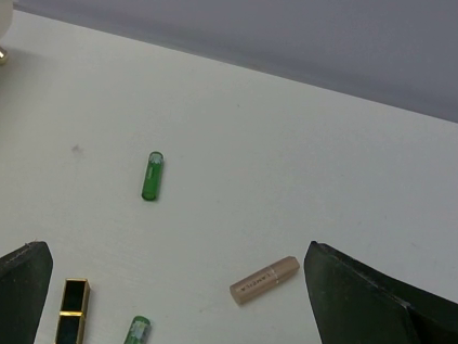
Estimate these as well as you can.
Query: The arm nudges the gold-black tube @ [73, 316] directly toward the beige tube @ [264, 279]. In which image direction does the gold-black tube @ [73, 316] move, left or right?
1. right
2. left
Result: 1
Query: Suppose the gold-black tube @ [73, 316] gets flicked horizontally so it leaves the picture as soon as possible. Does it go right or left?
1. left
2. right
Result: 1
